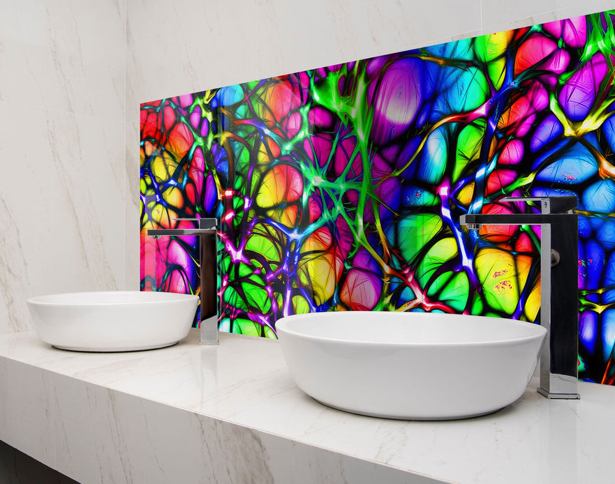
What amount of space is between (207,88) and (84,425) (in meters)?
1.08

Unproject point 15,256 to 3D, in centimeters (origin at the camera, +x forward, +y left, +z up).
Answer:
(176, 93, -5)

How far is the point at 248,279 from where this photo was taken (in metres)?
1.65

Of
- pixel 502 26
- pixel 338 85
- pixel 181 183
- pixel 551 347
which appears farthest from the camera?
pixel 181 183

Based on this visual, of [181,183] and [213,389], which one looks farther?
[181,183]

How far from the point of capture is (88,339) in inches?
55.1

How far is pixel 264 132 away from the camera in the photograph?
1609mm

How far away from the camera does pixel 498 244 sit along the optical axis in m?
1.21

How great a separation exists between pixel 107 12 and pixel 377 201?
1.33 meters

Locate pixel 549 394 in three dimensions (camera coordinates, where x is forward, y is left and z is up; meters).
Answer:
(1.00, -0.45, -0.28)

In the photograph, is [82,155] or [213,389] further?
[82,155]

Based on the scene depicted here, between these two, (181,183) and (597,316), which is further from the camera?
(181,183)

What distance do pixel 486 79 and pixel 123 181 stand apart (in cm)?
137

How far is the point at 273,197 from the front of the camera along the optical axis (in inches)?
62.5

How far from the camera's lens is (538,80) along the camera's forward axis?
1.15 meters

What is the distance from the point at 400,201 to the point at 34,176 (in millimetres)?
1218

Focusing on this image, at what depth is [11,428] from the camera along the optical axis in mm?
1344

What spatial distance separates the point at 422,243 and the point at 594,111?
46 centimetres

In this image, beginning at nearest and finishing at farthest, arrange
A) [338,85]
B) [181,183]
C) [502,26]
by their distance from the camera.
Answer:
[502,26]
[338,85]
[181,183]

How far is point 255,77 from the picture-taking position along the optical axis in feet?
5.38

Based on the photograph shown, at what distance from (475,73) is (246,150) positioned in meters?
0.72

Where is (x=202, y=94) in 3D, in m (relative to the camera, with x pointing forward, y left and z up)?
(1.77, 0.34, 0.48)

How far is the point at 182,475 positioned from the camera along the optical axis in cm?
96
